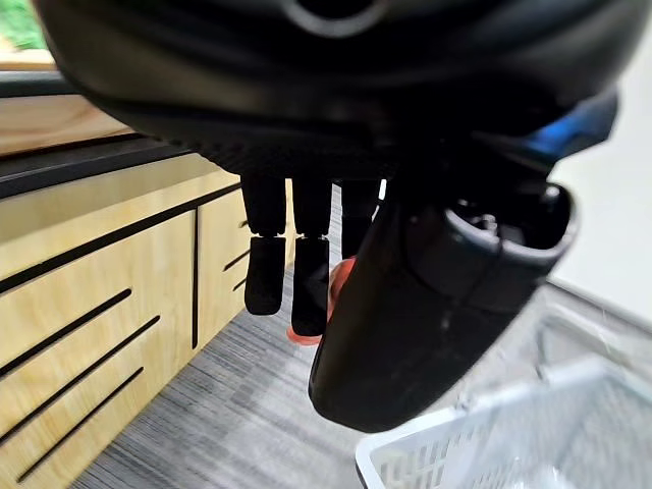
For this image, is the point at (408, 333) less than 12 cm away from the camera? Yes.
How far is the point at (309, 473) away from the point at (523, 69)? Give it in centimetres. 77.8 cm.
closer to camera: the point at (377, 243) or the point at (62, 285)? The point at (377, 243).
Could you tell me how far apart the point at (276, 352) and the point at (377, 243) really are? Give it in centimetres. 84.0 cm.
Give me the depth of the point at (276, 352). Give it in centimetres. 83.6 cm.
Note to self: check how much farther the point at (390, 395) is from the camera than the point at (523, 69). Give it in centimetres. 3.2 cm.
